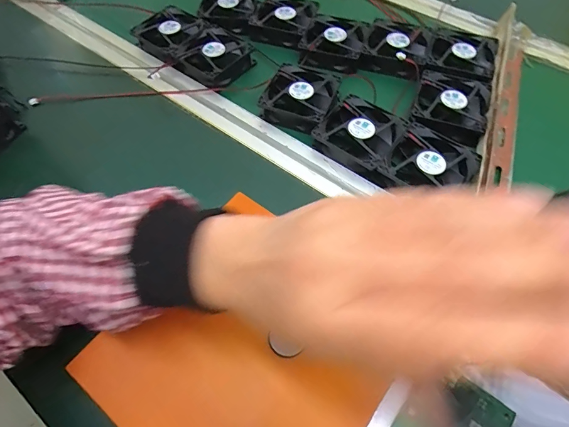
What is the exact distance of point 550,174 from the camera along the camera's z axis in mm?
461

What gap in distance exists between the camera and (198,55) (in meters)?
0.454

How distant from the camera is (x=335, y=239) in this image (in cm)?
13.2

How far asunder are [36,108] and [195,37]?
220 millimetres

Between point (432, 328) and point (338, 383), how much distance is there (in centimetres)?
17.6

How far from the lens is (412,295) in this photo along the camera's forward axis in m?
0.108

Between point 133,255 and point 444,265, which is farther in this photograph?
point 133,255

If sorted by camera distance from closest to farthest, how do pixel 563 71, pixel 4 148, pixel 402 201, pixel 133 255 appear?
pixel 402 201 → pixel 133 255 → pixel 4 148 → pixel 563 71

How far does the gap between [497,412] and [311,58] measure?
1.377 feet

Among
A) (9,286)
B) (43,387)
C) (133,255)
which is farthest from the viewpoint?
(43,387)

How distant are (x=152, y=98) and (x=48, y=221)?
28.8cm

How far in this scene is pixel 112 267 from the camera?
0.695 ft

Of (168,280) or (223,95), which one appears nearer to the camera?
(168,280)

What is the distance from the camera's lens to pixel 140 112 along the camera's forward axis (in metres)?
0.478

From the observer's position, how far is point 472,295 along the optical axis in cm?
10.1

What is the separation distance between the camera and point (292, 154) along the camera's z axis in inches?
15.45

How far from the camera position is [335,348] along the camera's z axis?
121 mm

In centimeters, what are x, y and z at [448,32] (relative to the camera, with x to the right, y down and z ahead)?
(21.6, -23.7, 46.1)

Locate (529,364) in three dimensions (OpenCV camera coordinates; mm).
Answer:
(64, 39, 91)

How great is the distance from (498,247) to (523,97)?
1.439 feet

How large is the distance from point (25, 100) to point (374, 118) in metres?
0.420

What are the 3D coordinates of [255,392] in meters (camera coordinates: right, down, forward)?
(-0.020, 0.128, 0.250)

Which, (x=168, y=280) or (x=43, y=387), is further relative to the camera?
(x=43, y=387)
